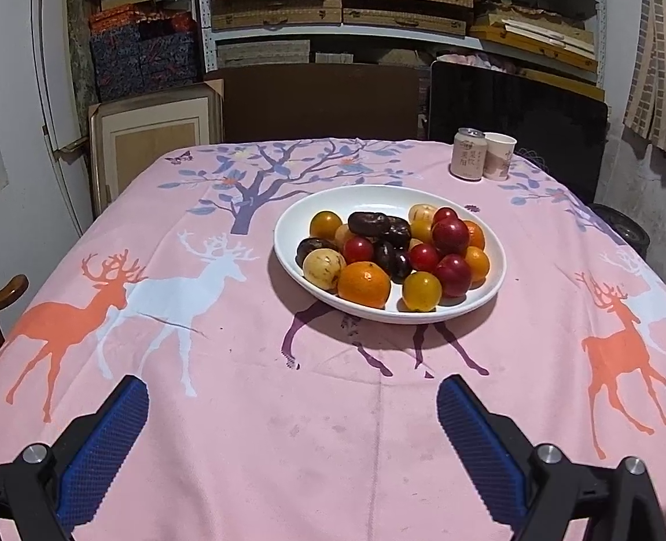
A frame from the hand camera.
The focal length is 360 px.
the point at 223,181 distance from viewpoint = 58.4 centimeters.
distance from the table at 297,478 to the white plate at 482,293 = 23.7 centimeters.
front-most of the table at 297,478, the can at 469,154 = The table.
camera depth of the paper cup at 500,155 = 61.3 centimeters.
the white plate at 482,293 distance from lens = 32.7 centimeters.
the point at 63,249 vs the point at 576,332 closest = The point at 576,332.
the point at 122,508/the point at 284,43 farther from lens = The point at 284,43.
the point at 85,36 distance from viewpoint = 110.9 centimeters.
